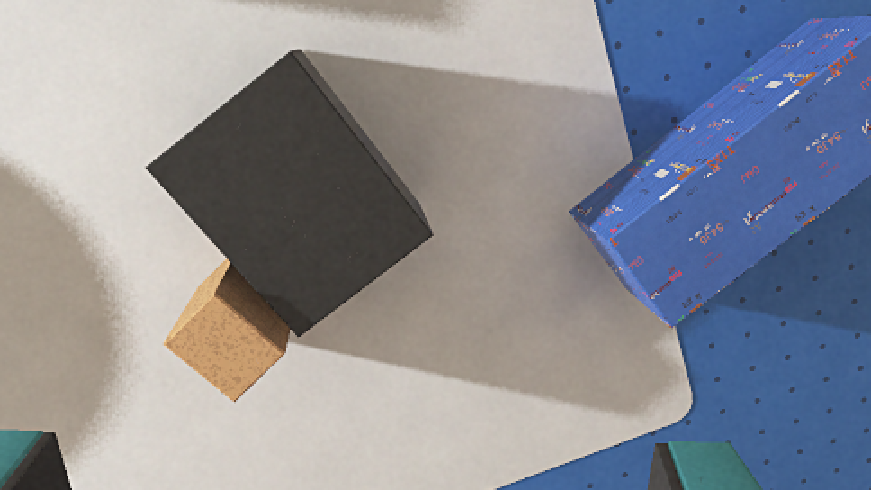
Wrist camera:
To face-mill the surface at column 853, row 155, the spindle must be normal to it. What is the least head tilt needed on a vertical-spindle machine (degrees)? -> Around 0°.
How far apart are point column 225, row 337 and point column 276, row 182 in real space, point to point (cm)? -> Around 6 centimeters.
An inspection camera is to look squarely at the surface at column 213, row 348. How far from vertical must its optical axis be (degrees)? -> Around 0°.
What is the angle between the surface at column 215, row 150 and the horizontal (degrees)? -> Around 0°.
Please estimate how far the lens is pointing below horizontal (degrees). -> Around 75°.
